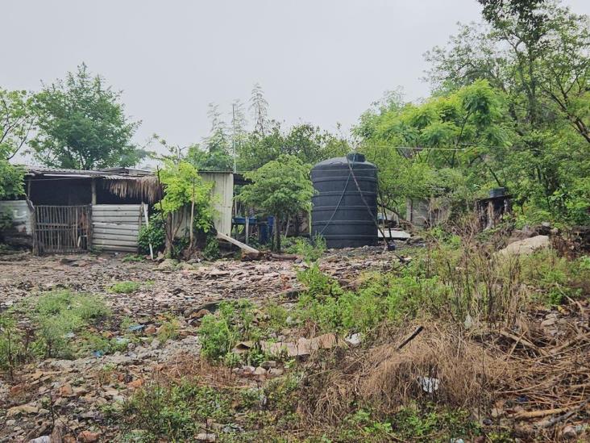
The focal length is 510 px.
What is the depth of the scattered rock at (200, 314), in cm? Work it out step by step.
Edges: (188, 315), (210, 312)
True size ≈ 25.9 cm
Apparent size = √((210 − 188)² + (315 − 312)²) = 22 px
Distance = focal length × true size ÷ apparent size = 510 × 25.9 ÷ 22 = 600.4 cm
